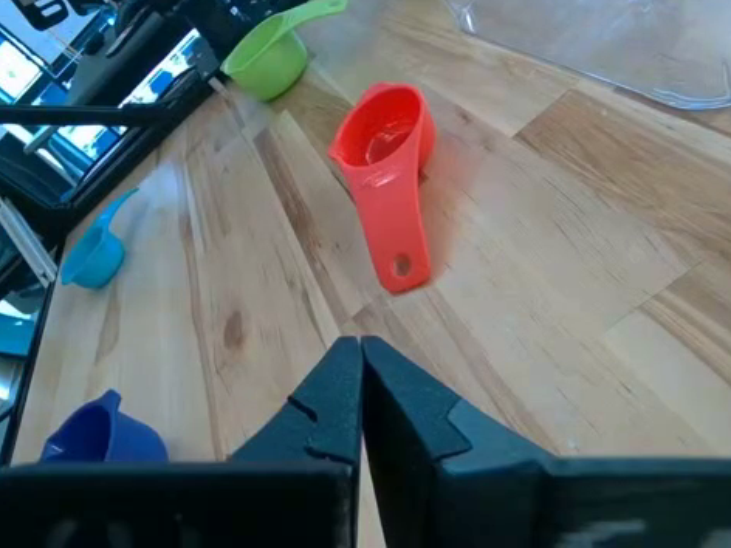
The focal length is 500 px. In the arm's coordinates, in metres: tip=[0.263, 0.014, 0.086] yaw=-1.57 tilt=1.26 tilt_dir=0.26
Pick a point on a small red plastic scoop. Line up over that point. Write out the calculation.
Small red plastic scoop: at (384, 124)
Spot straight below the gripper: (537, 501)
Offset right in the image ≈ -0.013 m
Offset up in the image ≈ 0.225 m
Image right, in the arm's axes = (cos(yaw), sin(yaw)) = (cos(-1.57), sin(-1.57)) = (0.001, -1.000)
Image up, in the arm's axes = (-sin(yaw), cos(yaw)) = (1.000, 0.001)
Move = offset right × image right + offset up × image up = -0.013 × (0.001, -1.000) + 0.225 × (1.000, 0.001) = (0.225, 0.013) m
Goal = tip + move = (0.263, 0.014) + (0.225, 0.013) = (0.488, 0.027) m
Length of the move = √(0.225² + 0.013²) = 0.225 m
Lined up before the move (within 0.02 m)? 0.225 ≥ 0.02, so no
